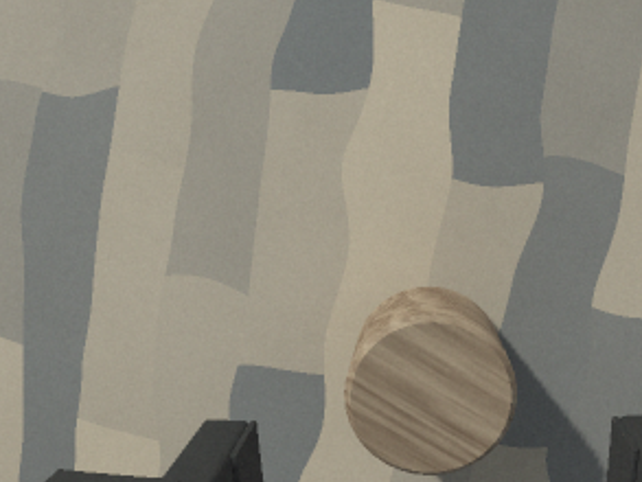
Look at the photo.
Operator: What's the camera's distance to the point at (239, 415) (inches)? Answer in JSON.
Robot: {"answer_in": 7.1}
Operator: how far between the point at (182, 27) and the cylinder at (430, 382)
Measure in inches. Answer in JSON.
Robot: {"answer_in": 4.2}
Operator: Distance of the point at (430, 244) from the lens (inches)? Answer in JSON.
Robot: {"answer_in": 6.6}
Operator: Is the separation between the cylinder at (430, 382) and the camera under 2.3 inches? Answer in JSON.
Robot: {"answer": false}
Operator: The point at (603, 152) — depth (inches)? Answer in JSON.
Robot: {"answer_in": 6.2}
Operator: Please estimate how far the point at (430, 244) lies from the point at (58, 9). Measure in inches. Answer in JSON.
Robot: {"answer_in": 4.7}
Operator: How far off is the point at (603, 152) from the point at (564, 360) (inches)? Answer in JSON.
Robot: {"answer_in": 2.1}
Operator: I'm wondering how far the point at (290, 220) is from the point at (239, 415). Measure in inches. Answer in JSON.
Robot: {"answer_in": 2.1}
